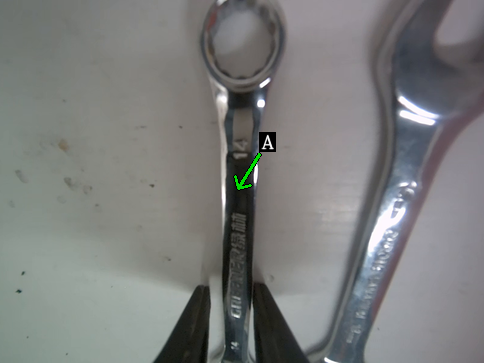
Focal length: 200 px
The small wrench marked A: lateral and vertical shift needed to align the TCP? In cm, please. 0.2 cm to the right, 5.3 cm up
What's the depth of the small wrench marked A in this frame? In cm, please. about 7.0 cm
